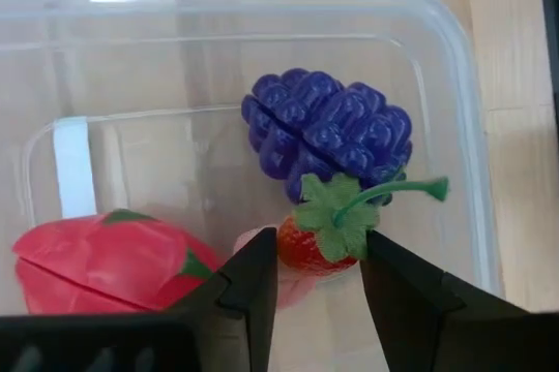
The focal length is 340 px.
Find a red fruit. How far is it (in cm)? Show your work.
Pixel: (298, 251)
Endpoints: (278, 233), (336, 272)
Span in the image = sqrt((336 - 278)**2 + (272 - 233)**2) = 70 px
Physical span ~ 2.1 cm
Distance from the camera = focal length * physical span / span in the image = 340 * 2.1 / 70 = 10.2 cm
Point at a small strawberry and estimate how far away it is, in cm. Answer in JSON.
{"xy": [322, 233], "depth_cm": 9.2}
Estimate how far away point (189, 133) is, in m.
0.136
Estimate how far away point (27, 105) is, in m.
0.125
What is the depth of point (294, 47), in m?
0.145
